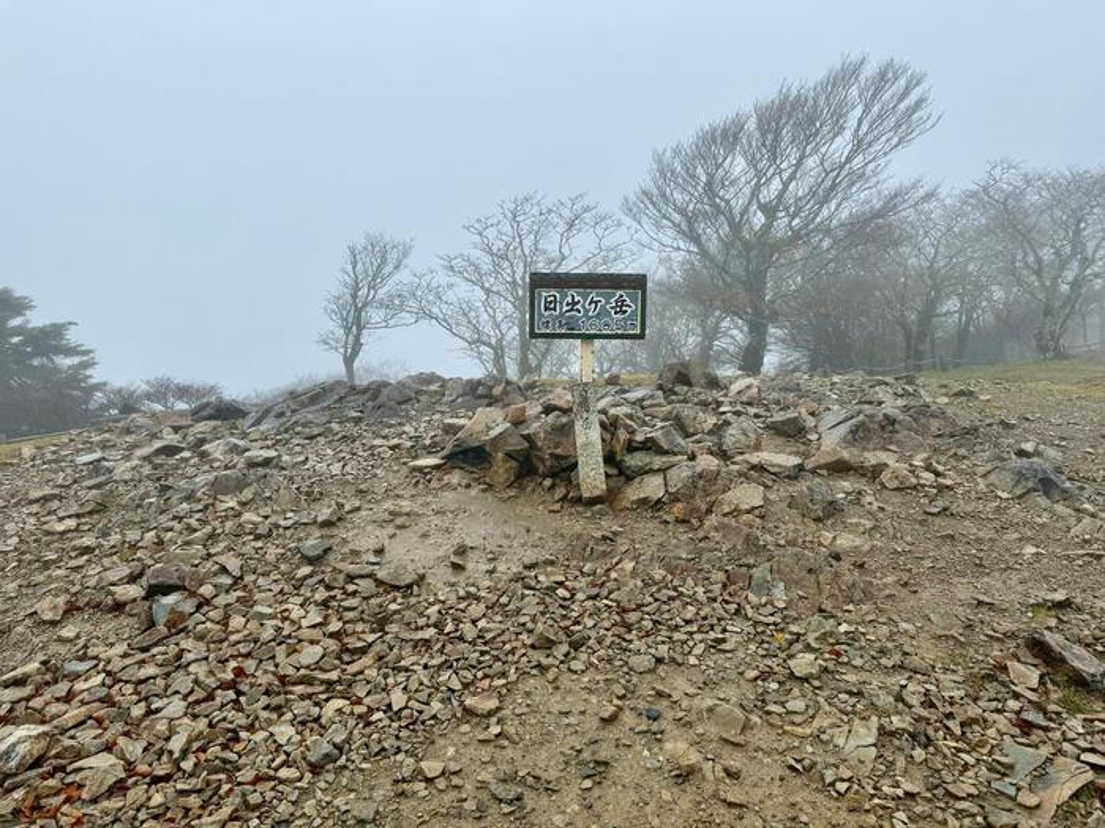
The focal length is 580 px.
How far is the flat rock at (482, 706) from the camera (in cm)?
357.4
